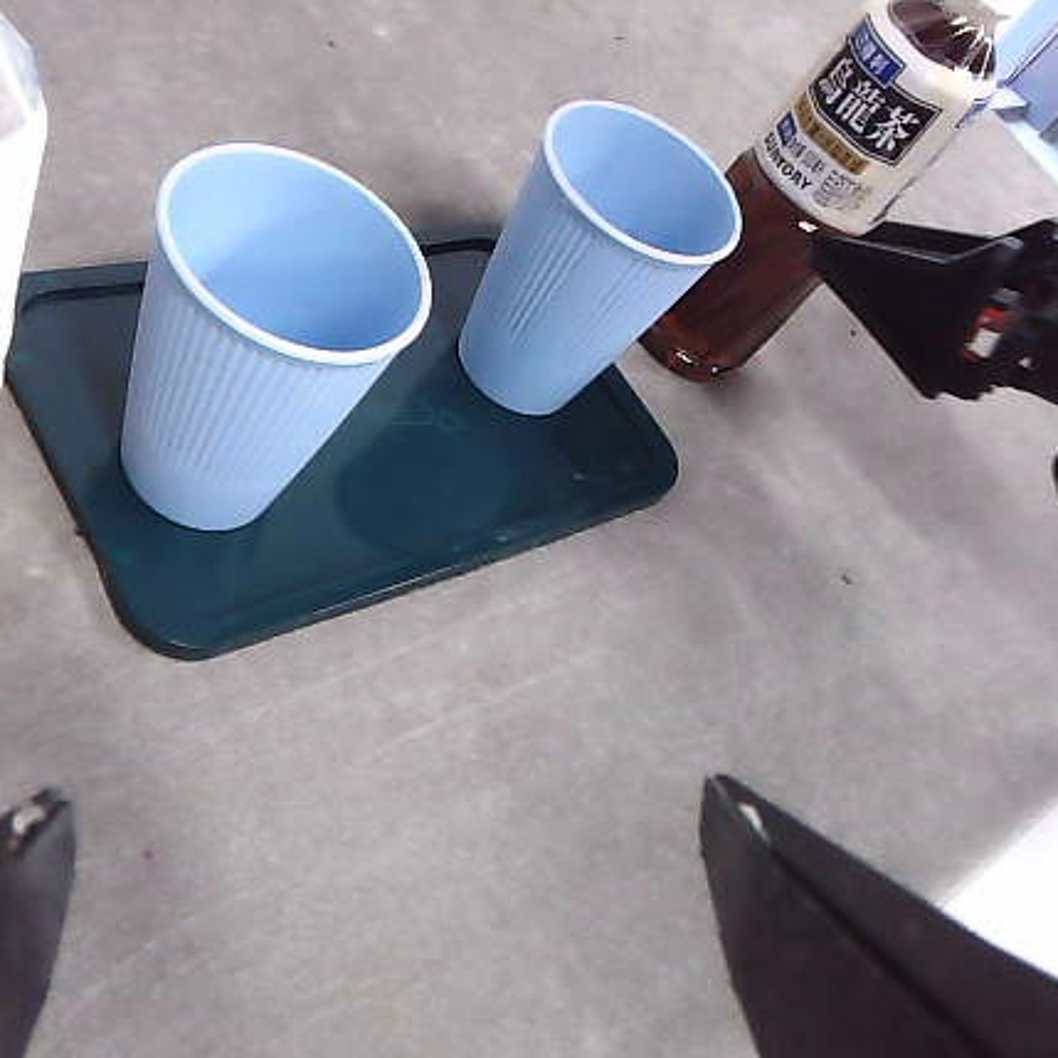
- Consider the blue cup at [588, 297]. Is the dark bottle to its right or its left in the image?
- Right.
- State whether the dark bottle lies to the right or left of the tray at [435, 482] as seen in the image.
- Right.
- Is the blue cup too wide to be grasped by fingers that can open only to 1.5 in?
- Yep.
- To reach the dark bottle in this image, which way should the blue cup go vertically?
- Up.
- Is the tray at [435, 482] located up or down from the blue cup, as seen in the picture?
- Down.
